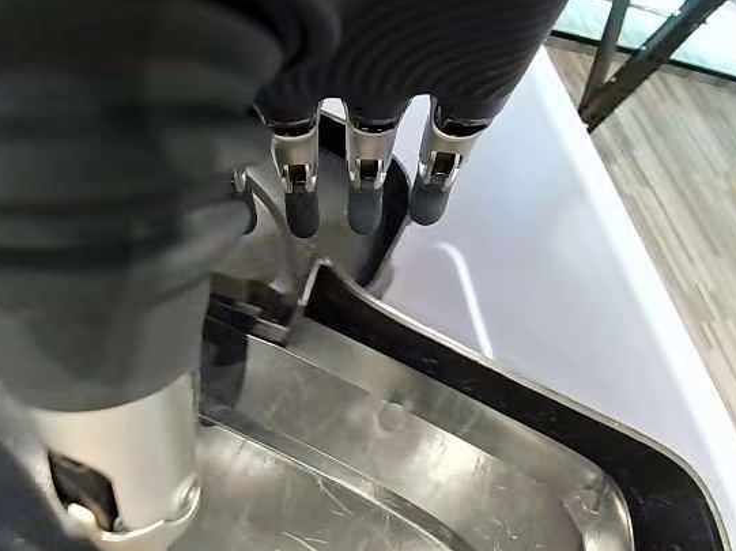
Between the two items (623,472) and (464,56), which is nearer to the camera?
(464,56)

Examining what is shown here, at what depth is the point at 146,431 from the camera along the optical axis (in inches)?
2.48

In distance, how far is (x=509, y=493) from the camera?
0.16 m

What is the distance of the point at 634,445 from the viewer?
0.16m

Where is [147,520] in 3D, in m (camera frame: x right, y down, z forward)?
(-0.040, 0.044, 0.073)

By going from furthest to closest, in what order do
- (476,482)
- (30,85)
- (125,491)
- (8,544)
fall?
1. (476,482)
2. (8,544)
3. (125,491)
4. (30,85)

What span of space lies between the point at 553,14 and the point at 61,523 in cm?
16.0

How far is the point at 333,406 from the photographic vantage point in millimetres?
150

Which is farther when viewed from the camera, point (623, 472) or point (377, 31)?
point (623, 472)

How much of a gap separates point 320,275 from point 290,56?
3.44 inches

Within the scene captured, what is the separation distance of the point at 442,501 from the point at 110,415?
125 mm

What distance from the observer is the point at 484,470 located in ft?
0.52

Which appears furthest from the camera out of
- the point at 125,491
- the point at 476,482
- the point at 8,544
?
the point at 476,482

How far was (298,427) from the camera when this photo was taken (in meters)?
0.14

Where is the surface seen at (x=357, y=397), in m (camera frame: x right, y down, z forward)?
(-0.004, 0.045, 0.154)

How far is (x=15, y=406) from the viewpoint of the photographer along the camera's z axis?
0.12 m

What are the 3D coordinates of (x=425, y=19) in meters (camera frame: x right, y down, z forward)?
(0.009, -0.040, 0.070)

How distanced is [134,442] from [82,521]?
0.074 feet

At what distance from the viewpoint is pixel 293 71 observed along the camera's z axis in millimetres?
74

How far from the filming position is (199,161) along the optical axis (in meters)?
0.05

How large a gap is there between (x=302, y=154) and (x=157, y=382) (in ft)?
0.32

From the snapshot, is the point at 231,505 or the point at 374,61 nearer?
the point at 374,61

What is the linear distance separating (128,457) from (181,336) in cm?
2.3
